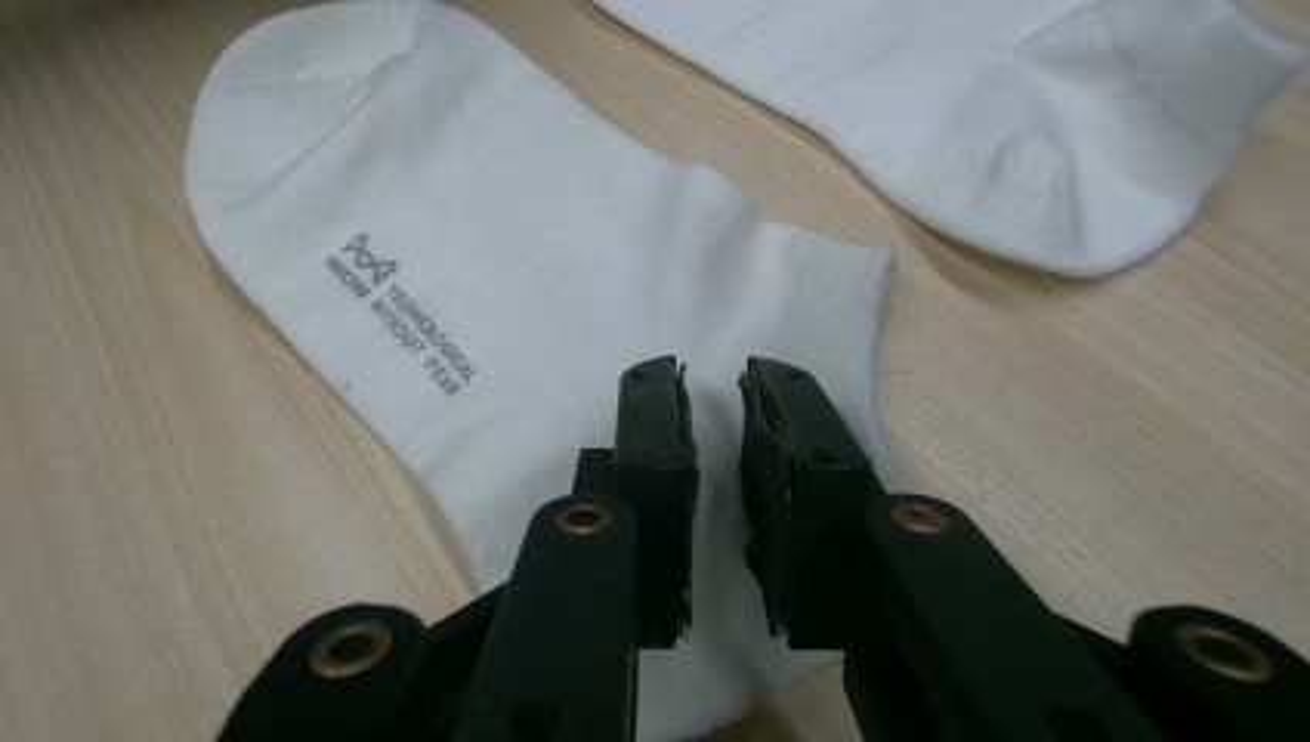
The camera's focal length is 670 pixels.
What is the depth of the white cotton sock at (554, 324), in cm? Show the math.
Actual span ≈ 8.3 cm
Opposite edges: (418, 475), (700, 163)
Apparent span = √((700 - 418)² + (475 - 163)²) = 421 px
Distance from the camera = focal length · actual span / apparent span = 670 · 8.3 / 421 = 13.2 cm
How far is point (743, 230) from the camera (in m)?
0.13
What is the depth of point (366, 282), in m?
0.14
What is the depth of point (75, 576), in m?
0.12
